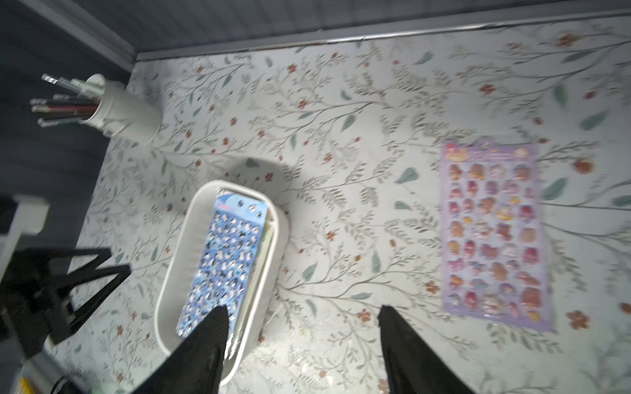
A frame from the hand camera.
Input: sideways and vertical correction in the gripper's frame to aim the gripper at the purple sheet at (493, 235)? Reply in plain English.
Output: Aligning the claw with the purple sheet at (493, 235) in the tool frame takes 22 centimeters right and 7 centimeters down.
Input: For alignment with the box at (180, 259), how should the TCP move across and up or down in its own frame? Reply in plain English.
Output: The alignment correction needed for the box at (180, 259) in the tool frame is 20 centimeters left and 15 centimeters down.
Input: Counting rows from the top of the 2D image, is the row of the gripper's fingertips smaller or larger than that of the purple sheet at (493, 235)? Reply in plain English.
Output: The row number is larger for the gripper's fingertips.
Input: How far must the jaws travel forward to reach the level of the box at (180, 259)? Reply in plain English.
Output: The approach depth from the fingertips to the box at (180, 259) is about 20 centimeters.
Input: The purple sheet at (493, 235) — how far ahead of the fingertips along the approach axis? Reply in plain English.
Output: For the fingertips to be even with the purple sheet at (493, 235), the arm must advance 15 centimeters.
